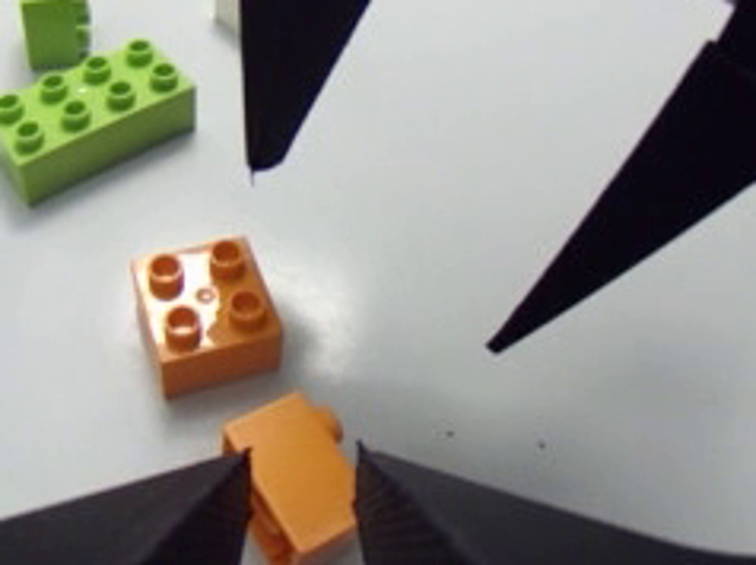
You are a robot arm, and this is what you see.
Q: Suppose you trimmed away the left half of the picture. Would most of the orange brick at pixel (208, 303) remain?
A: no
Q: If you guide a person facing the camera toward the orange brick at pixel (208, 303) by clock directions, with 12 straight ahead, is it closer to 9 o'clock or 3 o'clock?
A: 3 o'clock
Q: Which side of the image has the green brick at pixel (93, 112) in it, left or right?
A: left
